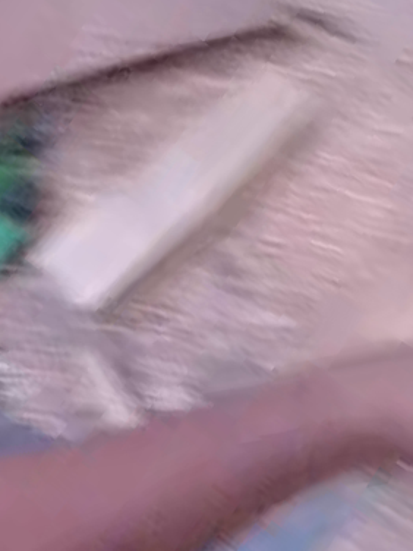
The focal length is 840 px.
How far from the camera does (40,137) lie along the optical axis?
0.994 metres

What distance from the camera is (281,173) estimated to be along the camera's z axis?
99.4 centimetres

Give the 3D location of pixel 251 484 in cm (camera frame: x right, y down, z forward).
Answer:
(1.8, 8.2, 34.3)

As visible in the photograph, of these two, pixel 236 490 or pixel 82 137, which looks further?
pixel 82 137

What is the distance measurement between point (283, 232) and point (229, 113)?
0.509ft

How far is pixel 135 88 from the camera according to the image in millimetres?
1008

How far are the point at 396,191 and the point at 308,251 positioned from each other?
130 millimetres

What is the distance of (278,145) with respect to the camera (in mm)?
992

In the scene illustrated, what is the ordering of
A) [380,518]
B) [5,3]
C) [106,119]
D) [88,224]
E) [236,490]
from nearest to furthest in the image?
[236,490] < [380,518] < [88,224] < [106,119] < [5,3]

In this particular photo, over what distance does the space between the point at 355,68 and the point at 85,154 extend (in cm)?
36.4

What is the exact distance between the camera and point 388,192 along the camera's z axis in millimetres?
1011

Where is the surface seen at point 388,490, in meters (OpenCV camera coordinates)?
(0.164, 0.192, 0.783)

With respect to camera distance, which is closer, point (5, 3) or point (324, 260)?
point (324, 260)

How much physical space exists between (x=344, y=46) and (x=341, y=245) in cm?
30.6

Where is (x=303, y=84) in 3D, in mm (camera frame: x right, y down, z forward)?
(120, -235, 1014)

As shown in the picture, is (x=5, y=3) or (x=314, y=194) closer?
(x=314, y=194)

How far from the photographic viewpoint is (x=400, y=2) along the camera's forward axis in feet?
3.758

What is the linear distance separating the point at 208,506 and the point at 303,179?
0.705m

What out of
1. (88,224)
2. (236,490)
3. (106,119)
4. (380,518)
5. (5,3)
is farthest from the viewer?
(5,3)

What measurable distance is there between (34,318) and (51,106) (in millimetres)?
264

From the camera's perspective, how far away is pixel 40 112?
0.992 m

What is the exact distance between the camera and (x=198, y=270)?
0.974 meters

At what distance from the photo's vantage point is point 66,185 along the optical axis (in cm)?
99.8
